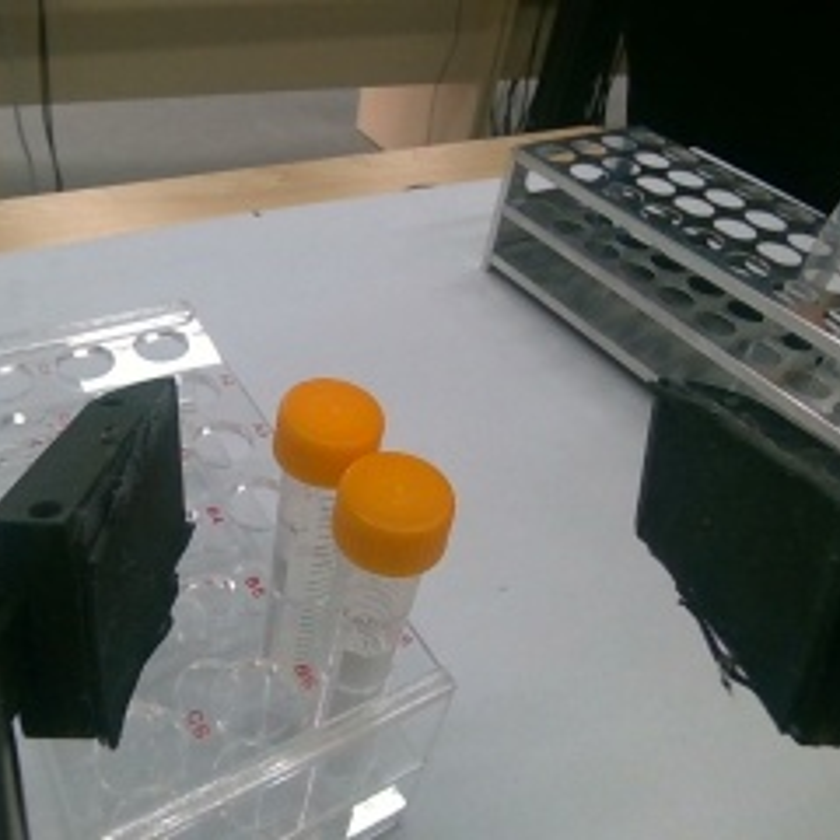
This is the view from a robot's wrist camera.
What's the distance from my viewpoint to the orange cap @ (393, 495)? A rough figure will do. 13 centimeters
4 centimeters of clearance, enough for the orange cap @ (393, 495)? yep
